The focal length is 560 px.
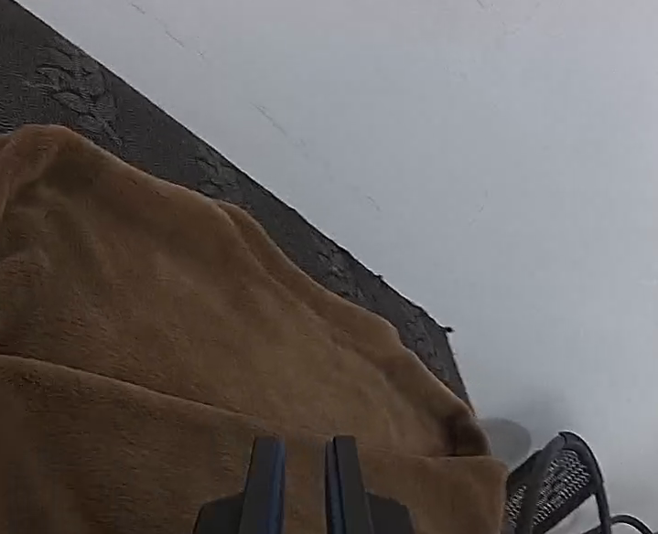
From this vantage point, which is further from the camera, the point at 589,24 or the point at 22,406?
the point at 589,24

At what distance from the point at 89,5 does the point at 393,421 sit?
411mm

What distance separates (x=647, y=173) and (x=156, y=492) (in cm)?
61.2

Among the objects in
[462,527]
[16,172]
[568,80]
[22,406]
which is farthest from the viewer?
[568,80]

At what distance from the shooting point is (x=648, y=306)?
76.3cm

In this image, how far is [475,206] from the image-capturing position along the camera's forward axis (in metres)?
0.58

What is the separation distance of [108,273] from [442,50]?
34.1 centimetres

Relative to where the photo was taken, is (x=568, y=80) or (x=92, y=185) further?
(x=568, y=80)

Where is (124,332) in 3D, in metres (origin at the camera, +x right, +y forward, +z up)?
(-0.095, 0.250, -0.030)

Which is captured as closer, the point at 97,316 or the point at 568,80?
the point at 97,316

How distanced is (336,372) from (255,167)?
0.22m

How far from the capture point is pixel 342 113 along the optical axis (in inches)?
19.24

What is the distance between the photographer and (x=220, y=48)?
430 mm

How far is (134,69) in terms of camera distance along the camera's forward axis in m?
0.43

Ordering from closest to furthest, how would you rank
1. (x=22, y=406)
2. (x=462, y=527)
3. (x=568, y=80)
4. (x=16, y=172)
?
(x=22, y=406)
(x=16, y=172)
(x=462, y=527)
(x=568, y=80)

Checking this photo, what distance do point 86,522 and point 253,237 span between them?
22.9 cm

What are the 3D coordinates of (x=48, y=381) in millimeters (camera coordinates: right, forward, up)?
(-103, 185, -41)

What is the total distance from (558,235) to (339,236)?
0.866ft

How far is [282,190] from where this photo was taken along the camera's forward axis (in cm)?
53.6

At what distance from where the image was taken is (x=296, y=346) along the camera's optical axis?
14.44 inches

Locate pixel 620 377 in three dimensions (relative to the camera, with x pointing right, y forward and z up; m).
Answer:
(0.524, 0.900, -0.190)

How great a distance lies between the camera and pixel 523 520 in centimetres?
75.3

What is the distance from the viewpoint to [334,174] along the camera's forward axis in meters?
0.53
